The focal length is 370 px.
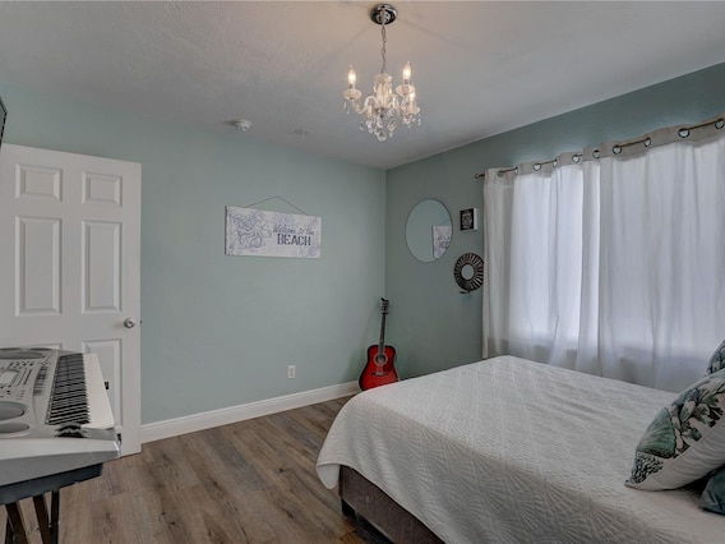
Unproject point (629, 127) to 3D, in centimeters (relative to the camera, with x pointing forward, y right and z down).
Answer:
(230, 168, -91)

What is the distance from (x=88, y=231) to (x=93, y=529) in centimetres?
170

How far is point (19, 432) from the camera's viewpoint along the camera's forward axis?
73 cm

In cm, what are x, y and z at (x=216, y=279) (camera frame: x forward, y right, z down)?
(307, -120, 6)

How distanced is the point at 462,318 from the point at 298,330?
1539 millimetres

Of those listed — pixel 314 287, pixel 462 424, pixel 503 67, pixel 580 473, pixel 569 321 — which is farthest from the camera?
pixel 314 287

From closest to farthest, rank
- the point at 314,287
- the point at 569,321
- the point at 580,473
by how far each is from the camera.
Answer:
the point at 580,473
the point at 569,321
the point at 314,287

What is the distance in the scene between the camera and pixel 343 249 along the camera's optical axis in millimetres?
3839

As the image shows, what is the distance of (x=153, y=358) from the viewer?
279 centimetres

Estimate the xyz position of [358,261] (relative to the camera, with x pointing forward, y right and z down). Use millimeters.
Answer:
(3956, -44, -117)

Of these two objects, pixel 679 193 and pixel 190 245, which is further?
pixel 190 245

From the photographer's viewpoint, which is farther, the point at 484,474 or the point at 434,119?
the point at 434,119

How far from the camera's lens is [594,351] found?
2402 mm

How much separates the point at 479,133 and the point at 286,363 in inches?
104

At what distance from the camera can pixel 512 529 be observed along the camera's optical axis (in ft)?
3.80

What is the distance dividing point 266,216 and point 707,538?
10.4 feet

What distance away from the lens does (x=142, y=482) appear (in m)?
2.23

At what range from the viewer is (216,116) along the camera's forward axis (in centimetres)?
275

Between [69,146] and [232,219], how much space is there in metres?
1.14

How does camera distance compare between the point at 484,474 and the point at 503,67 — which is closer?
the point at 484,474

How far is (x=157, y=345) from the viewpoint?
110 inches

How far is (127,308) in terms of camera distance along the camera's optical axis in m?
2.56

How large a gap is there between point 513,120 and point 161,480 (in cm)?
340
